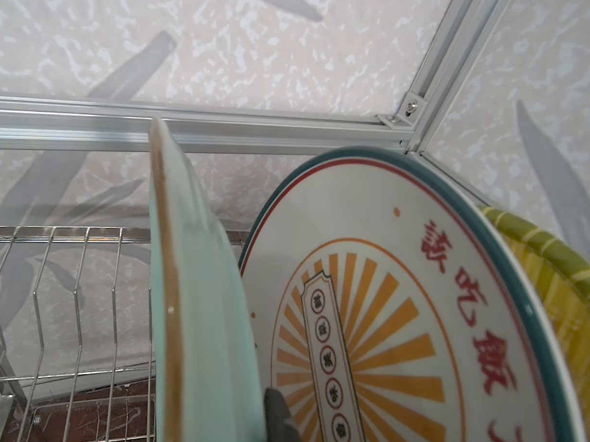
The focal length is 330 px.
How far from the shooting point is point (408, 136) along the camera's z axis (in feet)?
1.248

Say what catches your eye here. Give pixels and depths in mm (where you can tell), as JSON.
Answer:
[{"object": "pale green plate", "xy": [198, 326]}, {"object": "sunburst plate", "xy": [384, 351], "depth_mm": 141}]

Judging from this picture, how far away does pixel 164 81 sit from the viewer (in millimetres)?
267

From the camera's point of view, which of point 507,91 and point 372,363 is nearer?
point 372,363

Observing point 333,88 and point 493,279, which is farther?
point 333,88

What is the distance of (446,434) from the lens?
0.116 meters

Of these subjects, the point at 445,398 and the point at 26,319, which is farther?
the point at 26,319

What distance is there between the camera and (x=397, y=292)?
0.139 meters

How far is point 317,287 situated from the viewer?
179 mm

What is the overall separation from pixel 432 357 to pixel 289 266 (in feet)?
0.312

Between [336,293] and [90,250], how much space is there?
1.007ft

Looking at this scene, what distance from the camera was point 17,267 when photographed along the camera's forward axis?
0.309 m

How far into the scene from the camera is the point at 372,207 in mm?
147

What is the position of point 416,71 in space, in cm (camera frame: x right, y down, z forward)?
(12.2, -14.7, 37.2)

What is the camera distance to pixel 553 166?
31.2cm

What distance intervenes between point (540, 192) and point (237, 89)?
0.901 feet

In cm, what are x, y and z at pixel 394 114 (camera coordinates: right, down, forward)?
(10.7, -11.3, 39.5)

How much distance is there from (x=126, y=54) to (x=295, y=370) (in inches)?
9.88
